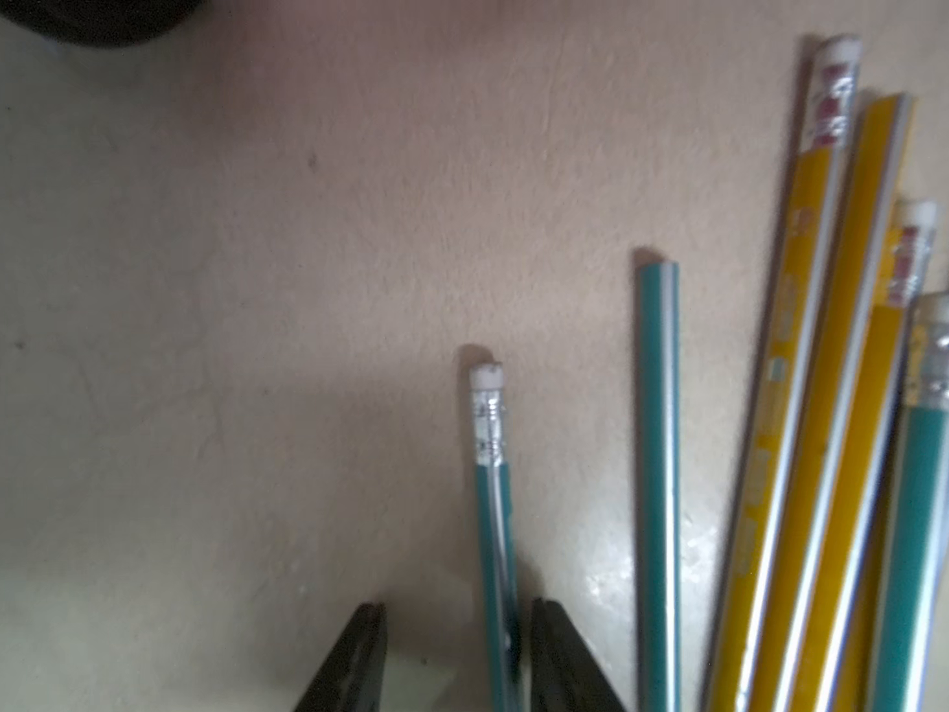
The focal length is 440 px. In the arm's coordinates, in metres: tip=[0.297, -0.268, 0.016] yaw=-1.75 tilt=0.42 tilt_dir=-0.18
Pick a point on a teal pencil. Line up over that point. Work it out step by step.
Teal pencil: at (942, 330)
Where the gripper would land: (466, 624)
Error right in the picture ≈ 0.089 m
Error up in the picture ≈ 0.059 m
Picture right, in the arm's axes = (cos(yaw), sin(yaw)) = (cos(-1.75), sin(-1.75)) = (-0.178, -0.984)
Picture up, in the arm's axes = (-sin(yaw), cos(yaw)) = (0.984, -0.178)
Move = error right × picture right + error up × picture up = 0.089 × (-0.178, -0.984) + 0.059 × (0.984, -0.178) = (0.042, -0.098) m
New position = tip + move = (0.297, -0.268) + (0.042, -0.098) = (0.339, -0.366) m
Length of the move = √(0.042² + (-0.098)²) = 0.107 m
Already lined up (within 0.02 m)? 0.107 ≥ 0.02, so no
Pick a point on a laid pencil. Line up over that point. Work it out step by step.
Laid pencil: at (834, 74)
Where the gripper would land: (466, 624)
Error right in the picture ≈ 0.070 m
Error up in the picture ≈ 0.104 m
Picture right, in the arm's axes = (cos(yaw), sin(yaw)) = (cos(-1.75), sin(-1.75)) = (-0.178, -0.984)
Picture up, in the arm's axes = (-sin(yaw), cos(yaw)) = (0.984, -0.178)
Move = error right × picture right + error up × picture up = 0.070 × (-0.178, -0.984) + 0.104 × (0.984, -0.178) = (0.090, -0.087) m
New position = tip + move = (0.297, -0.268) + (0.090, -0.087) = (0.387, -0.355) m
Length of the move = √(0.090² + (-0.087)²) = 0.125 m
Already lined up (within 0.02 m)? 0.125 ≥ 0.02, so no
